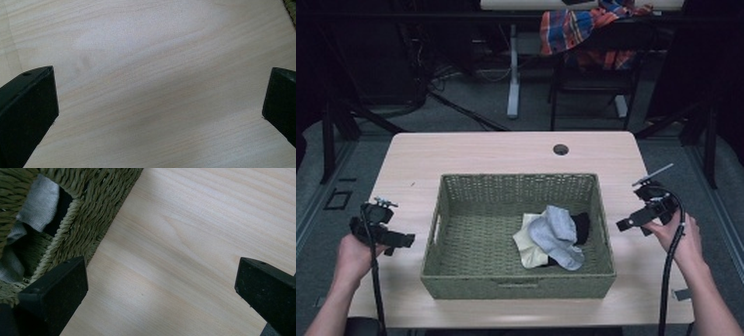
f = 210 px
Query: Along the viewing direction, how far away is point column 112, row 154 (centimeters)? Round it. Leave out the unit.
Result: 14
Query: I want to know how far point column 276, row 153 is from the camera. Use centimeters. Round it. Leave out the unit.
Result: 14
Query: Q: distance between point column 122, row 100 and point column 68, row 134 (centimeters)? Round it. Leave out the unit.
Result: 4
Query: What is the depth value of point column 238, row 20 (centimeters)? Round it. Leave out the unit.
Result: 15
